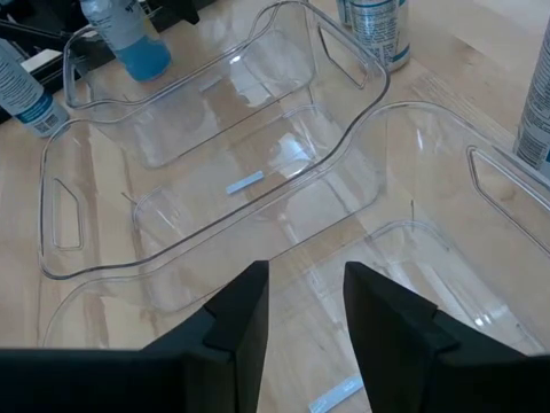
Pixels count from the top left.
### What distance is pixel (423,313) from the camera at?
It's about 7.1 cm away.

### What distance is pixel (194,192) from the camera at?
It's about 37.6 cm away.

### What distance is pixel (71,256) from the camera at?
It's about 38.4 cm away.

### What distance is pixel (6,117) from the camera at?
It's about 60.8 cm away.

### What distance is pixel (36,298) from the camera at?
It's about 36.7 cm away.

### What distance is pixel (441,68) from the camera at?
It's about 35.9 cm away.

